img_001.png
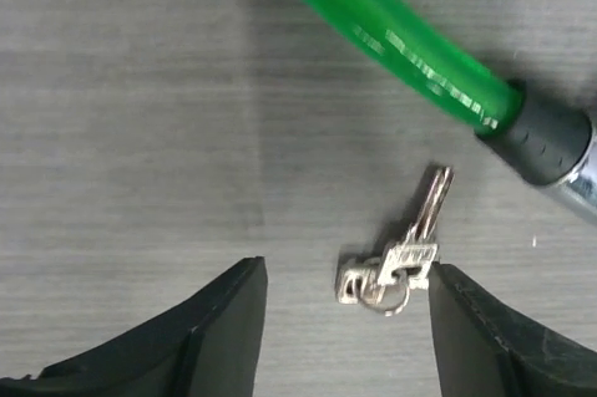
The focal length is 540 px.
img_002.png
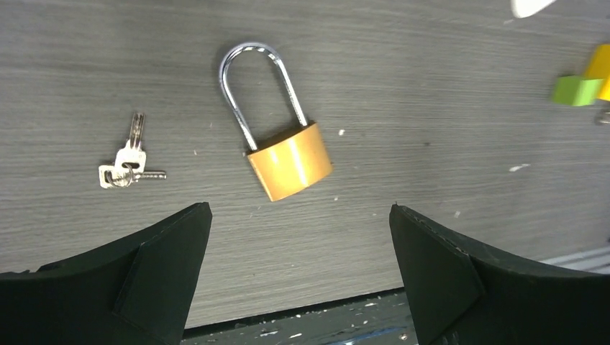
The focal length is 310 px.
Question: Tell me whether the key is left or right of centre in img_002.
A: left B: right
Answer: A

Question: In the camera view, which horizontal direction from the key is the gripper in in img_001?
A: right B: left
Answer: B

